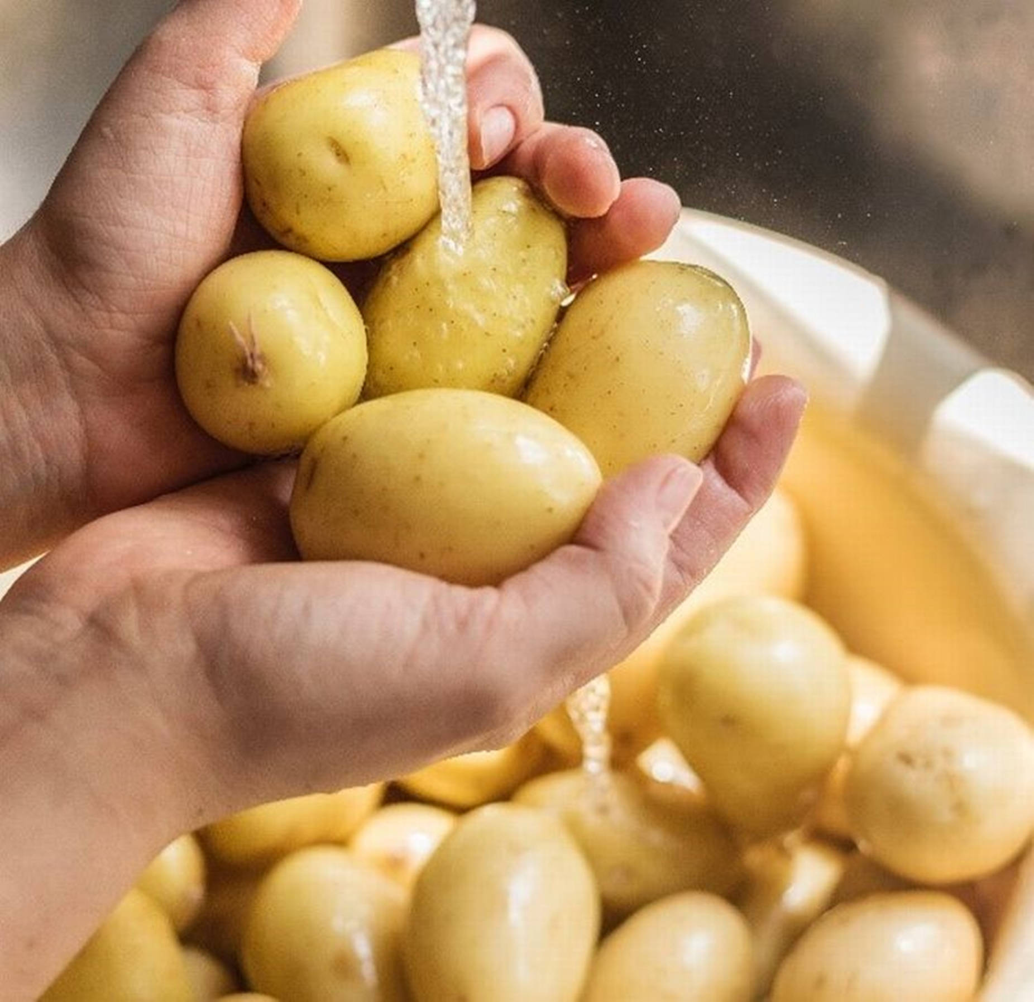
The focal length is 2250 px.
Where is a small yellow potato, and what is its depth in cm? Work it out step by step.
Location: (443, 485)
Endpoints: (293, 492), (598, 483)
Size in the image = √((598 - 293)² + (492 - 483)²) = 305 px
Actual size ≈ 6.1 cm
Distance from the camera = focal length · actual size / size in the image = 2250 · 6.1 / 305 = 45.0 cm
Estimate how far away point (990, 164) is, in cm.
62.8
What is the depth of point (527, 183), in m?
0.527
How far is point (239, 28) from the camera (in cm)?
51.9
